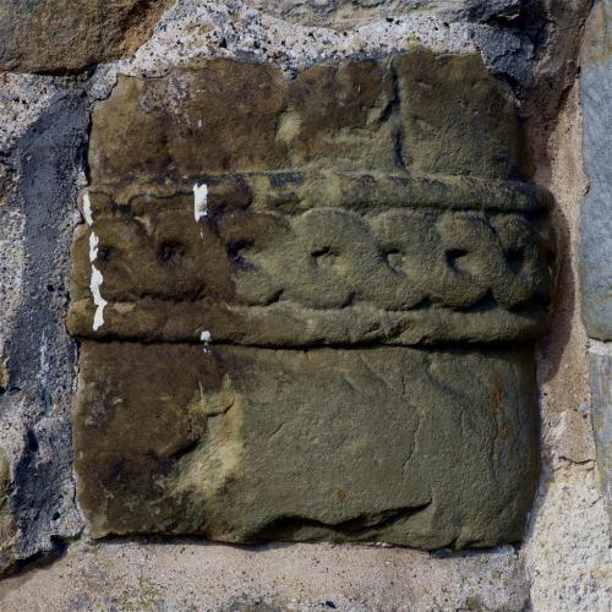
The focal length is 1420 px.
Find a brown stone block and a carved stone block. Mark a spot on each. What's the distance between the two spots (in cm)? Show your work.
Brown stone block: pixel (306, 444), depth ≈ 86.9 cm
Carved stone block: pixel (310, 306), depth ≈ 86.3 cm
Offset across the image ≈ 8.4 cm
Depth offset = 86.9 - 86.3 = 0.6 cm
Straight-line distance = √(offset across the image² + depth offset²) = √(8.4² + 0.6²) = 8.4 cm
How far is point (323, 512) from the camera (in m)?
0.87
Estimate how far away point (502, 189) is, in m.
0.89
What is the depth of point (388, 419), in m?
0.87
